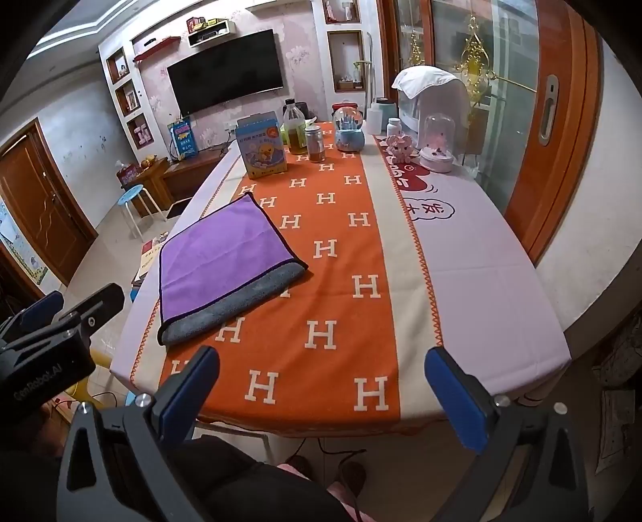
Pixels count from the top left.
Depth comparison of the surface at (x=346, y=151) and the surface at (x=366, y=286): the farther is the surface at (x=346, y=151).
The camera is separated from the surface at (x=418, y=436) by 32.6 in.
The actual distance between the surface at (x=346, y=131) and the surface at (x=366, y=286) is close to 22.2 in.
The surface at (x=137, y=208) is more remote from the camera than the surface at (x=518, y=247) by 68.7 in.
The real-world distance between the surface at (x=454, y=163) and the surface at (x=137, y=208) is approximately 118.1 in.
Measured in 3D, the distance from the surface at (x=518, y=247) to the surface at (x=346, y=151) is 23.7 in.
